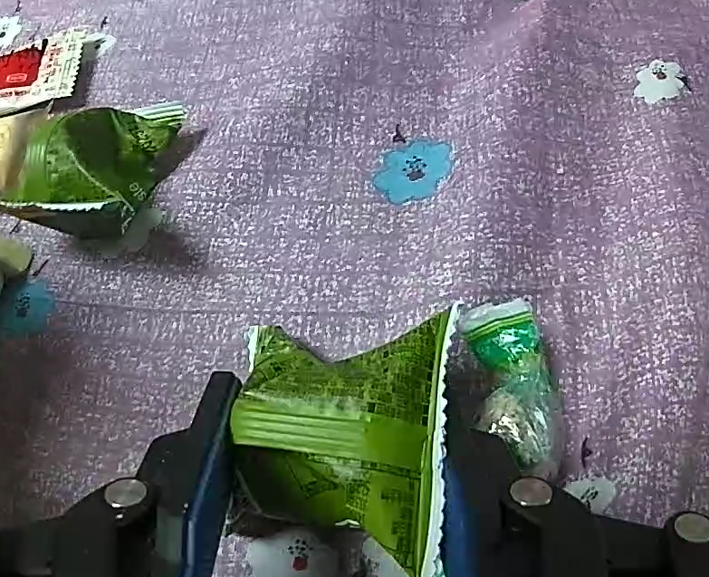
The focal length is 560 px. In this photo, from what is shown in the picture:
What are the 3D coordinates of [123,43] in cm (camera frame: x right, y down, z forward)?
(-9.0, -9.5, 18.9)

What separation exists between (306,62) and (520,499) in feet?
0.482

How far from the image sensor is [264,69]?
17.3 cm

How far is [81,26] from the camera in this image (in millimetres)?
196

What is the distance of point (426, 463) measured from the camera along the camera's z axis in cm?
9.1

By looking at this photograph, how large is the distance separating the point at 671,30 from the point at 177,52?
18.2cm

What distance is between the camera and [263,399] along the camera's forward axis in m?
0.104

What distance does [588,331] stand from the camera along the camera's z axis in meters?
0.129

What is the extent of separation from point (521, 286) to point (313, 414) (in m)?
0.065

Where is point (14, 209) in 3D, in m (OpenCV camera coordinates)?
(-0.094, -0.020, 0.133)

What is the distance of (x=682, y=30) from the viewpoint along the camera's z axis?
16.1 centimetres

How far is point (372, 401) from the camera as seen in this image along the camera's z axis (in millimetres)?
98

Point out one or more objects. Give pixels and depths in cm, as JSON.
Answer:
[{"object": "small green candy", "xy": [506, 381], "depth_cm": 12.2}]

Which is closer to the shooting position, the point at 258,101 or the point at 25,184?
the point at 25,184

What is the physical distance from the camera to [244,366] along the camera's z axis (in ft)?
0.442

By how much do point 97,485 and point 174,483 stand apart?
0.060m

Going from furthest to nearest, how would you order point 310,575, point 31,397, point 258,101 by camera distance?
point 258,101, point 31,397, point 310,575
